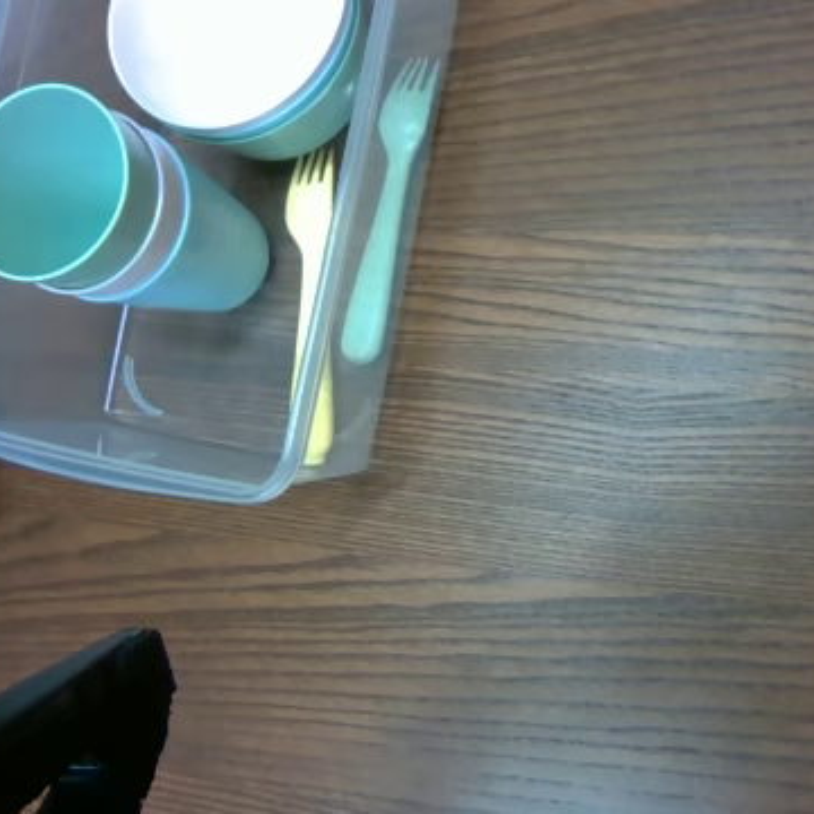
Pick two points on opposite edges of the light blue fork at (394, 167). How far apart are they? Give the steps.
True size: about 13.5 cm
Edges: (355, 363), (417, 59)
Size in pixels = sqrt((417 - 355)^2 + (363 - 59)^2) = 310 px
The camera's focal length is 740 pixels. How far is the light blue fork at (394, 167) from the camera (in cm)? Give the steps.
Depth = focal length * true size / size in pixels = 740 * 13.5 / 310 = 32.2 cm
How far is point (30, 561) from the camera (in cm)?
40.3
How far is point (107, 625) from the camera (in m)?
0.389
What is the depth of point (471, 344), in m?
0.358
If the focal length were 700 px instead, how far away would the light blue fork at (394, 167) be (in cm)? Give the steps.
Depth = focal length * true size / size in pixels = 700 * 13.5 / 310 = 30.5 cm
